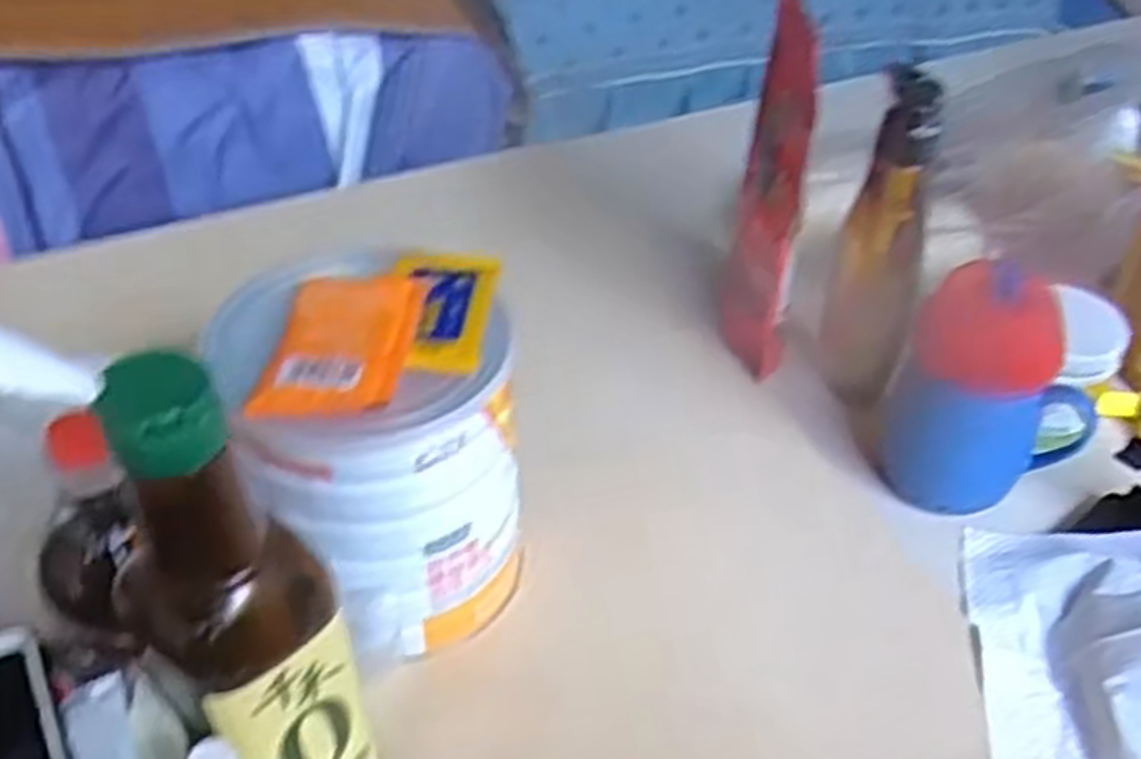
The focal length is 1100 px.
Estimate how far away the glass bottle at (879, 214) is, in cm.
63.9
